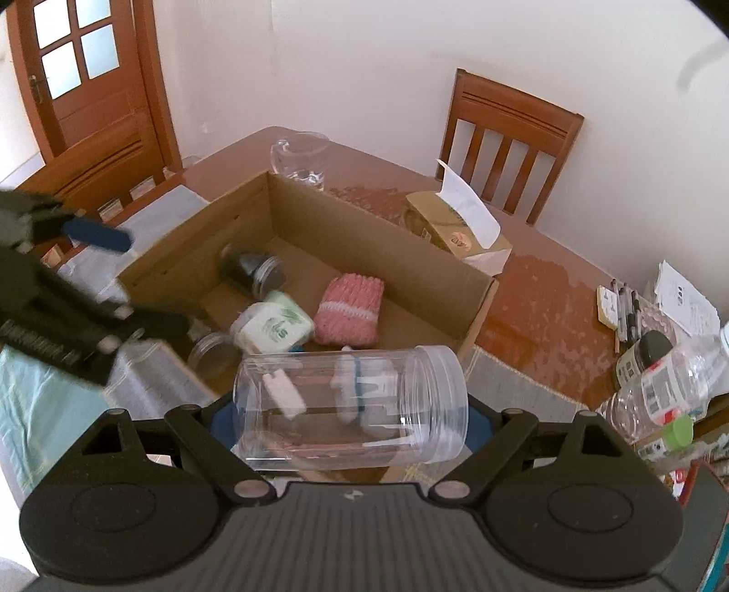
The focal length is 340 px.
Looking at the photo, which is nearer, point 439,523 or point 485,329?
point 439,523

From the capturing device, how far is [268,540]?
0.042 metres

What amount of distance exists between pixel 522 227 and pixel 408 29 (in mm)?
705

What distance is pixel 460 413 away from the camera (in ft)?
0.345

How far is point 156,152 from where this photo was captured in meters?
0.554

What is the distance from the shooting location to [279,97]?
1.102 metres

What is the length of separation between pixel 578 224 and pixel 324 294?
0.891 m

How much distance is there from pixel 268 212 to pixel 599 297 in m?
0.481

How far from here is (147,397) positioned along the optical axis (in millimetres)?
294

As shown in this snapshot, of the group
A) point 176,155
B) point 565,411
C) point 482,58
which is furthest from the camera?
point 482,58

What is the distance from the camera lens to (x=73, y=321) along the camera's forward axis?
0.102 meters

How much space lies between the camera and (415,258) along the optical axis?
12.45 inches

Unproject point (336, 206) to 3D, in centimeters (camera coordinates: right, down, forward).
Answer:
(-1.9, -11.1, 33.9)

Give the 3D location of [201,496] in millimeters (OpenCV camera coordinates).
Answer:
(-28, 33, 51)

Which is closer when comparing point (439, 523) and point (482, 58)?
point (439, 523)

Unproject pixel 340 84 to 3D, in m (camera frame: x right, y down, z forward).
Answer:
(-0.049, -0.769, 0.947)

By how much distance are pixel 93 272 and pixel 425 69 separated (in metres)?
0.953

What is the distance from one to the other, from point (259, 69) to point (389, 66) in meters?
0.571

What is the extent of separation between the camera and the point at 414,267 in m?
0.325

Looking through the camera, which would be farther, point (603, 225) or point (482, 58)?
point (603, 225)

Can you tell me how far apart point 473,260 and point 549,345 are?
0.475ft

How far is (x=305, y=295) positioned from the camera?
38.1 centimetres

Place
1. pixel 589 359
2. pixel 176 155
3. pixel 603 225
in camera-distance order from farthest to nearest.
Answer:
1. pixel 603 225
2. pixel 176 155
3. pixel 589 359
